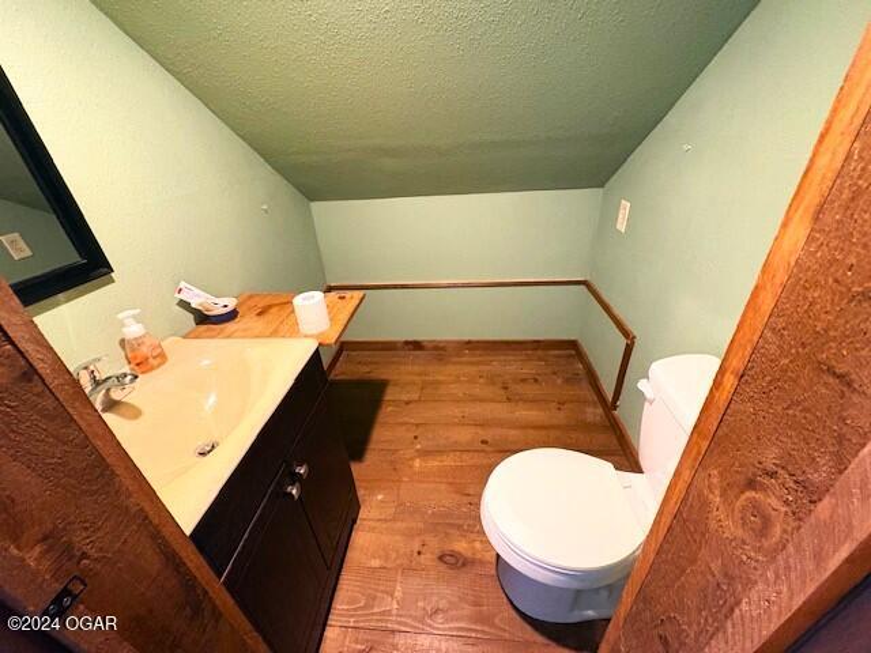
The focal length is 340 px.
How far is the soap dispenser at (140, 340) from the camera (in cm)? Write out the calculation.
Edge pixels: (125, 310), (152, 371)
Physical size ~ 18.5 cm
Apparent size = sqrt((152 - 125)**2 + (371 - 310)**2) = 67 px
Depth = focal length * physical size / apparent size = 340 * 18.5 / 67 = 93.9 cm
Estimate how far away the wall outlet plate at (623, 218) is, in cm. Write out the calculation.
Edge pixels: (626, 200), (620, 232)
Physical size ~ 16.1 cm
Apparent size = sqrt((626 - 620)**2 + (232 - 200)**2) = 33 px
Depth = focal length * physical size / apparent size = 340 * 16.1 / 33 = 165.9 cm
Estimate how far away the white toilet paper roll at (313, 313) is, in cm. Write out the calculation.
Edge pixels: (307, 291), (316, 336)
Physical size ~ 15.0 cm
Apparent size = sqrt((316 - 307)**2 + (336 - 291)**2) = 46 px
Depth = focal length * physical size / apparent size = 340 * 15.0 / 46 = 110.9 cm
